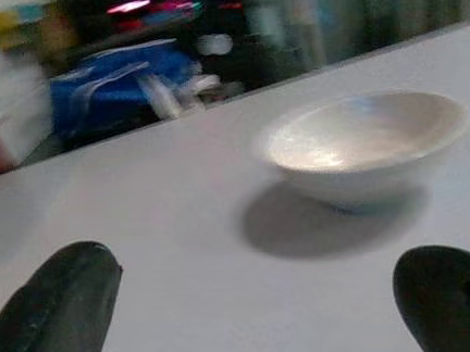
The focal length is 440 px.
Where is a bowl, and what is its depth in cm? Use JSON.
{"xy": [360, 152], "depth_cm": 37.9}
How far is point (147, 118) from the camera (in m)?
0.841
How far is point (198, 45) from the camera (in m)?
0.938
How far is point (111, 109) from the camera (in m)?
0.836
